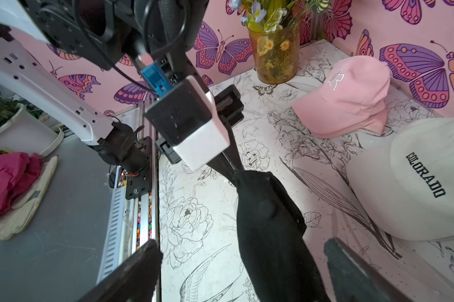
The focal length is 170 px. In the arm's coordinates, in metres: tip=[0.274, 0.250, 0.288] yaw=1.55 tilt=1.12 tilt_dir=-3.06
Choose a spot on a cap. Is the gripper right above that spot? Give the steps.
Cap: pixel (421, 180)
Where the gripper would land: (273, 278)
Offset right in the picture ≈ 0.263 m
Offset up in the picture ≈ 0.122 m
Picture right, in the arm's axes = (cos(yaw), sin(yaw)) = (cos(1.55), sin(1.55)) = (0.021, 1.000)
Picture up, in the arm's axes = (-sin(yaw), cos(yaw)) = (-1.000, 0.021)
Move = offset right × picture right + offset up × picture up = 0.263 × (0.021, 1.000) + 0.122 × (-1.000, 0.021) = (-0.116, 0.266) m
New position = tip + move = (0.274, 0.250) + (-0.116, 0.266) = (0.158, 0.516) m
Length of the move = √((-0.116)² + 0.266²) = 0.290 m
Lined up (within 0.02 m)? 0.290 ≥ 0.02, so no
